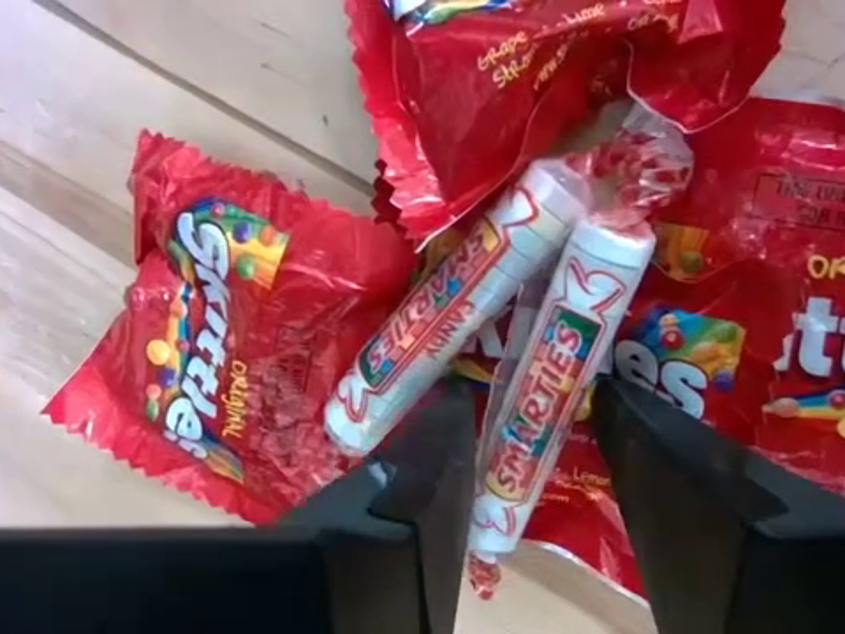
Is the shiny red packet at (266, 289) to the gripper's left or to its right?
left

